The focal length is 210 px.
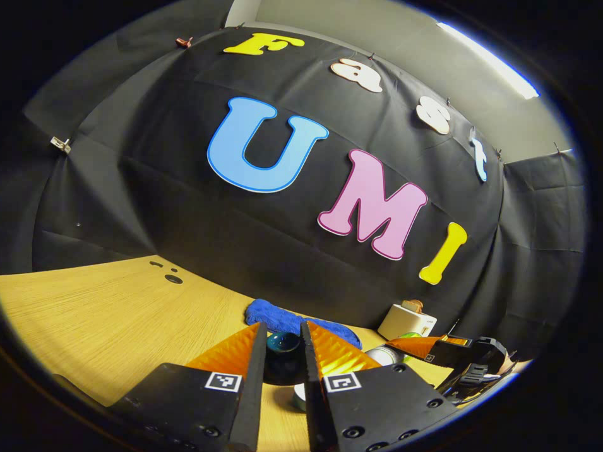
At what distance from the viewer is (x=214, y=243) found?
0.556m

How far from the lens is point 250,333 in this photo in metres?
0.115

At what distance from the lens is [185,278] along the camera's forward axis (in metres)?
0.516

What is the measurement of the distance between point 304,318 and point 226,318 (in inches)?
10.51

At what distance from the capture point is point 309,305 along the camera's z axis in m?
0.610

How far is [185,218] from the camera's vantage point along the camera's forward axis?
53.3 centimetres

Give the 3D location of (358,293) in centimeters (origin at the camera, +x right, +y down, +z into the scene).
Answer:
(19.6, 25.4, 62.8)

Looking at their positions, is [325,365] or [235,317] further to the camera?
[235,317]

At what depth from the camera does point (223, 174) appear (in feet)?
1.741

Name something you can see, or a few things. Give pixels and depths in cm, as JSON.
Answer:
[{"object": "small white box", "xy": [406, 321], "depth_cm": 56.4}, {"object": "blue cloth", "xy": [291, 318], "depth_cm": 49.2}, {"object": "table", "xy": [120, 315], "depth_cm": 19.2}]

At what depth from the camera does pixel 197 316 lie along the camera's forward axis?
0.336 metres

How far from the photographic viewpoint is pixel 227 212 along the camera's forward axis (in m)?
0.549

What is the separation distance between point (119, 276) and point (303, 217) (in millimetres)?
523

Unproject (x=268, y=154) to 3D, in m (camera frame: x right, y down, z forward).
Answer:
(-0.094, -0.242, 0.564)

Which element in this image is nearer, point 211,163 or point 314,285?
point 211,163

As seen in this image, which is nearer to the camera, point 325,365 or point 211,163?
point 325,365

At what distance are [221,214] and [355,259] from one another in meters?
0.432

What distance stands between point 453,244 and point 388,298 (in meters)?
0.375
